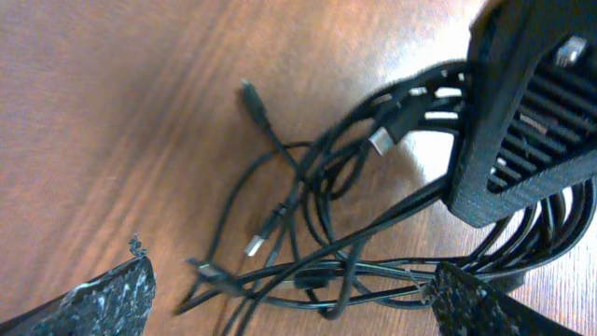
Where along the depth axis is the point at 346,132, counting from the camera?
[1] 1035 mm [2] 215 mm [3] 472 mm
[2]

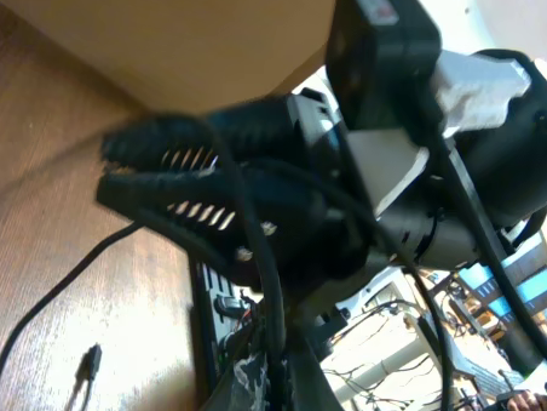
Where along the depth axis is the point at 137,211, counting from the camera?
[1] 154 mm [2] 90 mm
[1]

